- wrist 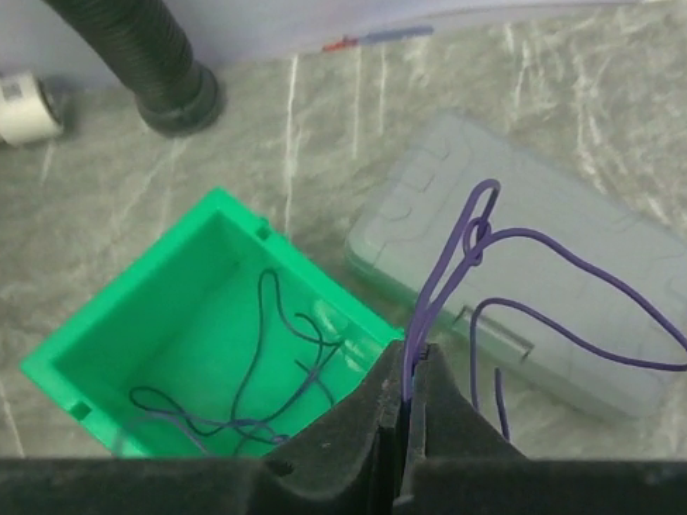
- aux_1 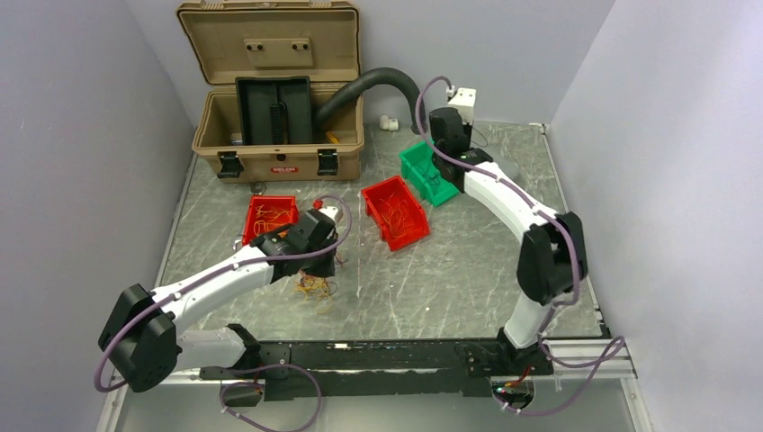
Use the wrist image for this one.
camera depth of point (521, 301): 12.9 in.
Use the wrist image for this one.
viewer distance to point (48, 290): 15.0 in.
